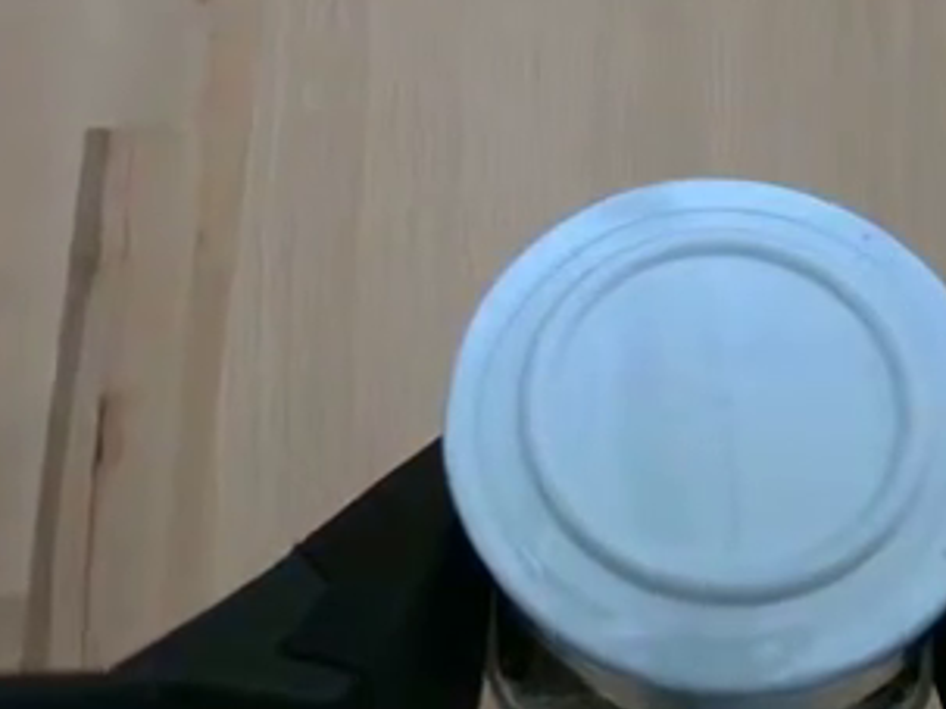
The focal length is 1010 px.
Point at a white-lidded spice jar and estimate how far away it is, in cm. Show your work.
Position in the image: (735, 435)
Edge pixels: (611, 669), (841, 208)
Apparent size = √((841 − 611)² + (669 − 208)²) = 515 px
True size ≈ 4.3 cm
Depth = focal length × true size ÷ apparent size = 1010 × 4.3 ÷ 515 = 8.4 cm
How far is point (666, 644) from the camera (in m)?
0.074
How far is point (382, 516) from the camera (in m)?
0.081
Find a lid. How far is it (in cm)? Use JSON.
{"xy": [697, 707], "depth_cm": 7.5}
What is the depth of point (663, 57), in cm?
21.4
